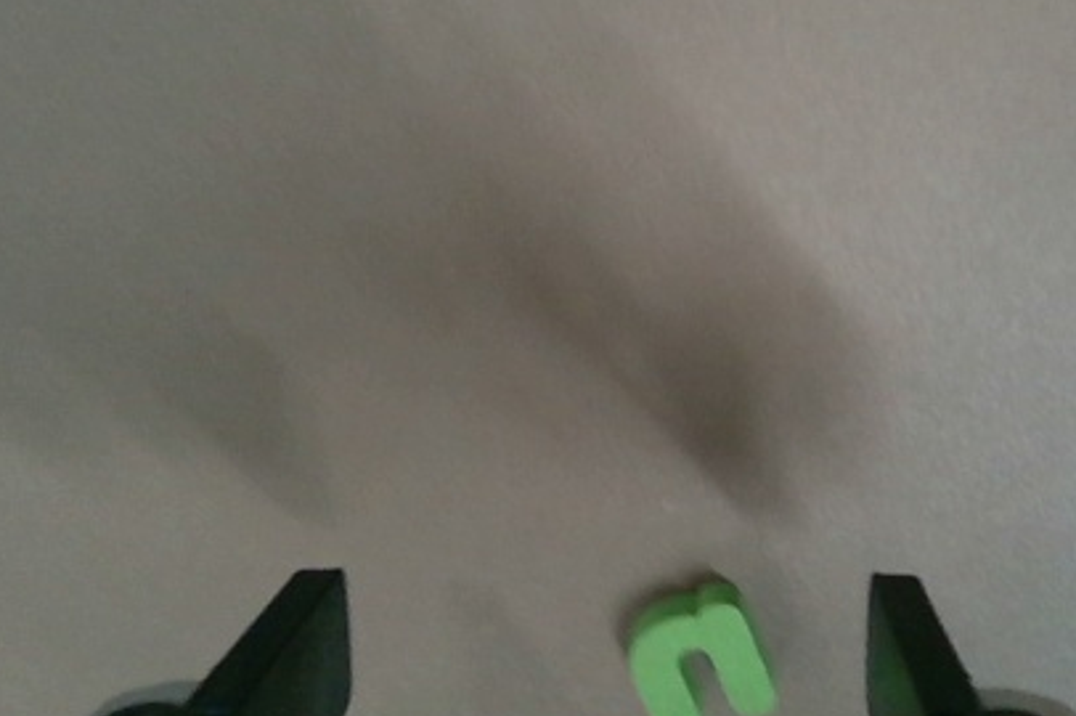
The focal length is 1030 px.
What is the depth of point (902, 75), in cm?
16.8
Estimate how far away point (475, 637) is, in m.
0.188
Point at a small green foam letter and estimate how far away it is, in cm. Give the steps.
Location: (706, 621)
Edges: (637, 684), (757, 642)
Size in pixels = sqrt((757 - 637)^2 + (684 - 642)^2) = 127 px
True size ≈ 2.3 cm
Distance from the camera = focal length * true size / size in pixels = 1030 * 2.3 / 127 = 18.7 cm
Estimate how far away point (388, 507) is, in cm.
18.3
